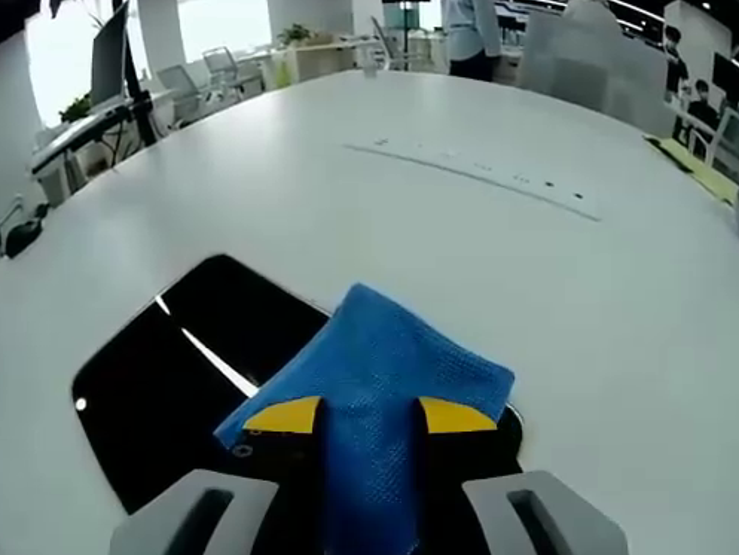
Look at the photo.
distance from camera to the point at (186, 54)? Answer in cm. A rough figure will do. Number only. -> 334
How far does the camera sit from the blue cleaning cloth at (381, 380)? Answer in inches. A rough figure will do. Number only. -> 5
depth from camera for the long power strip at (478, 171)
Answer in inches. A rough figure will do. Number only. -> 12
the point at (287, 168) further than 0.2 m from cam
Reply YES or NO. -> YES
